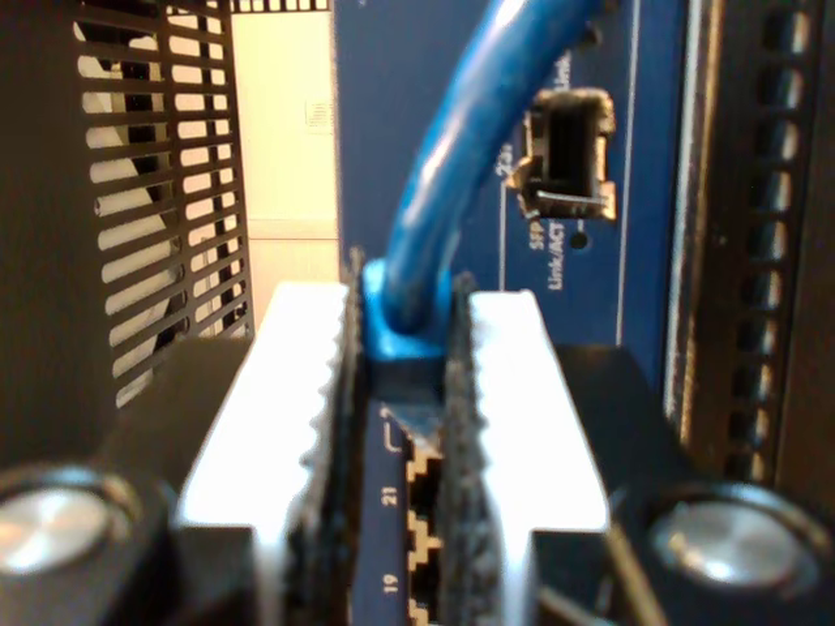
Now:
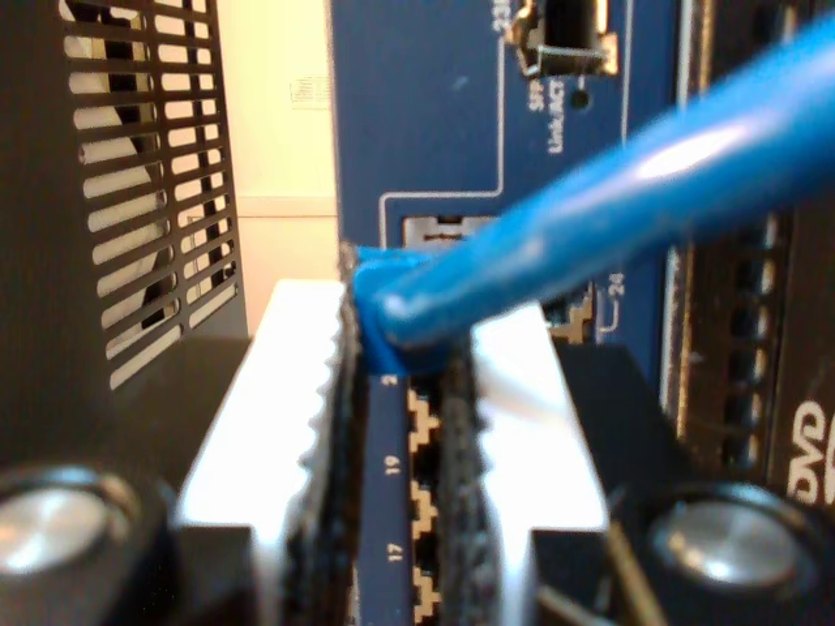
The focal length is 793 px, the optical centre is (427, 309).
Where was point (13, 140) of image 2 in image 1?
[31, 195]
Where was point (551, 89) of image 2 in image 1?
[551, 230]
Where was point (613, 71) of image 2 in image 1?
[612, 216]
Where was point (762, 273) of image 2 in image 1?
[755, 422]
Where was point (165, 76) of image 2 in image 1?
[181, 123]
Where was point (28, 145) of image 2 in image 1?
[45, 200]
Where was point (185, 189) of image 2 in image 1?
[198, 232]
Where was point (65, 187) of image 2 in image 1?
[81, 238]
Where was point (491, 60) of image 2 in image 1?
[493, 201]
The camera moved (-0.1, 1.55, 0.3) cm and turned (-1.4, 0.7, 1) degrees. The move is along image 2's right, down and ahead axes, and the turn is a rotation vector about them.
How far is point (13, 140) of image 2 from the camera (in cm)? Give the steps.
Match in image 1: (31, 195)
Lens distortion: small
Corrected for the turn = (31, 195) rotated by (1.4, -0.7, -1) degrees = (15, 181)
Disparity in y = 181 − 140 = 41 px
Pixels from centre = 181 − 309 = -128 px
Depth = (focal length × move down − pixels from centre × move ahead) / disparity = (793 × 1.55 − (-128) × 0.3) / 41 = (1229.15 − (-38.4)) / 41 = 1267.55 / 41 = 30.9 cm
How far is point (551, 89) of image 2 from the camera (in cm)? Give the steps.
Match in image 1: (551, 230)
Lens distortion: small
Corrected for the turn = (551, 230) rotated by (1.4, -0.7, -1) degrees = (540, 208)
Disparity in y = 208 − 89 = 119 px
Pixels from centre = 208 − 309 = -101 px
Depth = (focal length × move down − pixels from centre × move ahead) / disparity = (793 × 1.55 − (-101) × 0.3) / 119 = (1229.15 − (-30.3)) / 119 = 1259.45 / 119 = 10.6 cm
